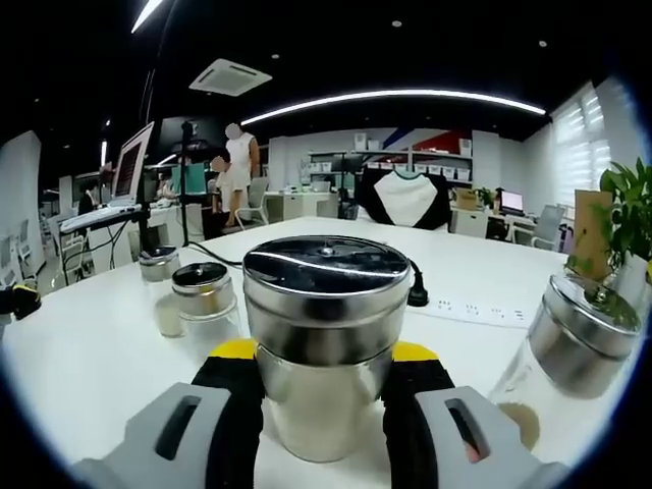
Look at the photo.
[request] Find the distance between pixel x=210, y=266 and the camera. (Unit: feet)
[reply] 0.4 ft
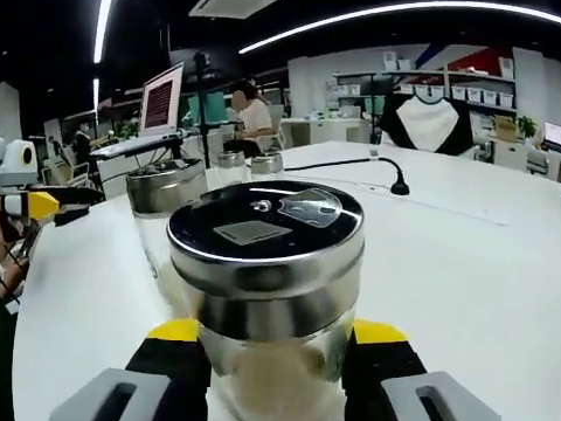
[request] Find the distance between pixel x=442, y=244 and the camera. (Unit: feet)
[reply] 0.8 ft
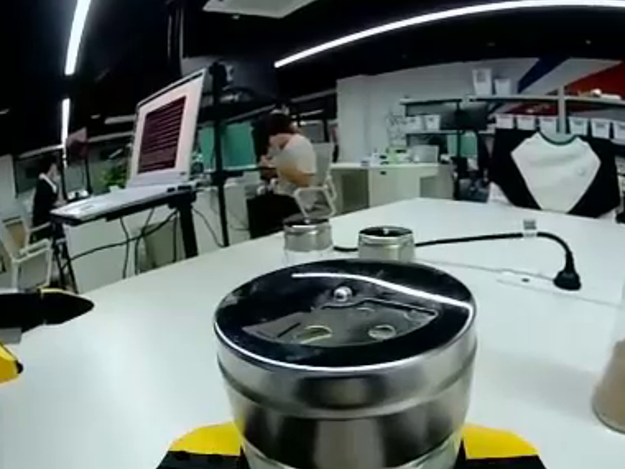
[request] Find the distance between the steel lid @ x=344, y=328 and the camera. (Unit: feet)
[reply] 0.2 ft
